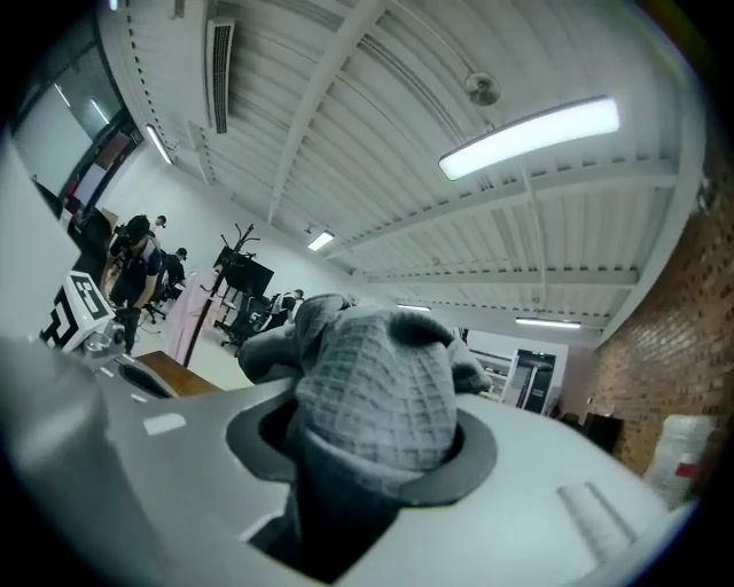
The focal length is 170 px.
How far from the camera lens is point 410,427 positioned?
6.1 centimetres

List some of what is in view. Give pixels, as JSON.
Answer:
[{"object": "cloth", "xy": [373, 394]}]

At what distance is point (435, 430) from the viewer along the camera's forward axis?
0.060m
